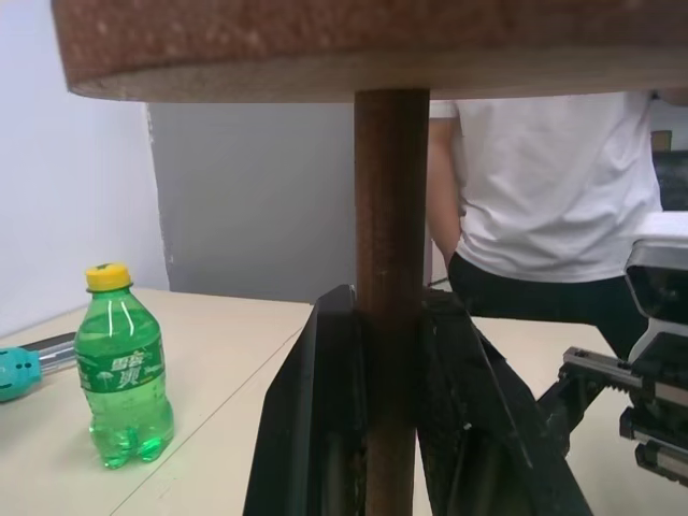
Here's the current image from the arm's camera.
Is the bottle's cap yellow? Yes, it's yellow.
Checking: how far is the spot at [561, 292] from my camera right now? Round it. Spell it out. seventy-four centimetres
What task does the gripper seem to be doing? It seems to be gripping and holding up a brown object by its upright shaft.
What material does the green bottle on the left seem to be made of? It seems to be made of clear green plastic.
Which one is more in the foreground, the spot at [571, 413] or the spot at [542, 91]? the spot at [542, 91]
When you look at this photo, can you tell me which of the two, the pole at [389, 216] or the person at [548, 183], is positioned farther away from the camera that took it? the person
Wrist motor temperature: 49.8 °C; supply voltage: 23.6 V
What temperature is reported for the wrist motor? The wrist motor temperature is reported as 49.8 °C.
